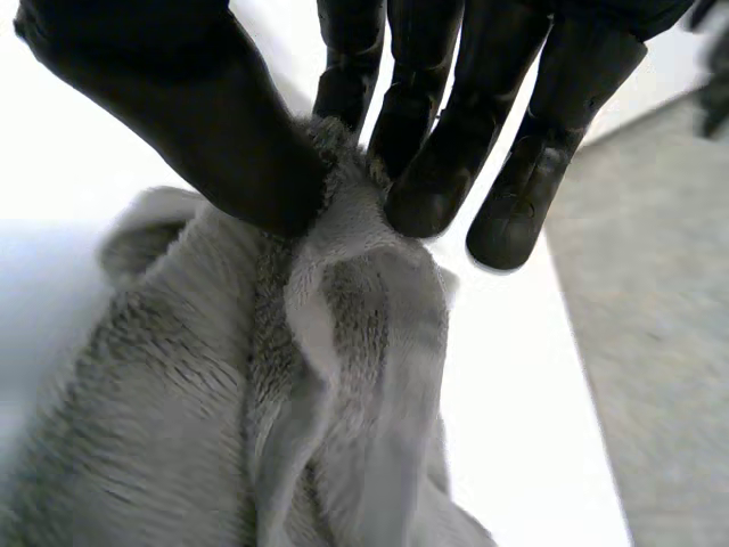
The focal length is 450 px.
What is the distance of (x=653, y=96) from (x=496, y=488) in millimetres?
674

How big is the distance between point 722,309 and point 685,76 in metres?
0.38

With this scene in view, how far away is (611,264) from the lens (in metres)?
0.66

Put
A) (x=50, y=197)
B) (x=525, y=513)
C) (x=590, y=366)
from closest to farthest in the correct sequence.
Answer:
1. (x=50, y=197)
2. (x=525, y=513)
3. (x=590, y=366)

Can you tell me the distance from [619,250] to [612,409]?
0.23m

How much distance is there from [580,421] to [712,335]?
0.19 meters

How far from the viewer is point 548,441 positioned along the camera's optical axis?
46.6cm

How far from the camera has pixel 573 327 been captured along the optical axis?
0.66 meters

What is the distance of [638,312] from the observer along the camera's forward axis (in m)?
0.61

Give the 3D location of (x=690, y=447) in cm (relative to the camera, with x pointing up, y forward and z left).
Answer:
(-20.4, 51.0, -37.9)

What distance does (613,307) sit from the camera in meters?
0.63

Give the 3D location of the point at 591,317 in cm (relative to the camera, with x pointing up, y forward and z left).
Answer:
(-6.9, 64.7, -33.5)

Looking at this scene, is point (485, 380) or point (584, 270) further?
point (584, 270)

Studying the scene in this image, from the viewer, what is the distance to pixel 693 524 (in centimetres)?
48.4

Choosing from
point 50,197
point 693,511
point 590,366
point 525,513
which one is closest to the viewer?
point 50,197

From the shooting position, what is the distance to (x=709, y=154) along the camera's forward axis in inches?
24.73

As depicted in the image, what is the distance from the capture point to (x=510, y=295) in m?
0.55

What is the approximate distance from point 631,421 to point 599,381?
2.44 inches

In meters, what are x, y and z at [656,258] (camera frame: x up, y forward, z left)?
(0.016, 0.620, -0.412)

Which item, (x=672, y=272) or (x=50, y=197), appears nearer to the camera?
(x=50, y=197)

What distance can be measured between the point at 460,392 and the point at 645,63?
2.008 feet

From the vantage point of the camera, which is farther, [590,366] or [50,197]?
[590,366]

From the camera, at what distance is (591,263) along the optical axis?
682 millimetres
